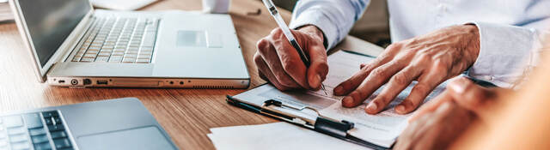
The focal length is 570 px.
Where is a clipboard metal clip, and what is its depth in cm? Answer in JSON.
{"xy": [311, 123], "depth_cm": 62.6}
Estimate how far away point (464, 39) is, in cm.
76.4
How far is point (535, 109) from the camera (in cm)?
35.4
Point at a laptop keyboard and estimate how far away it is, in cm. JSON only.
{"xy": [119, 40], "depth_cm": 81.3}
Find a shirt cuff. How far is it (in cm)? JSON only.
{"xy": [502, 54], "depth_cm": 76.8}
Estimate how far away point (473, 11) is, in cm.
95.7
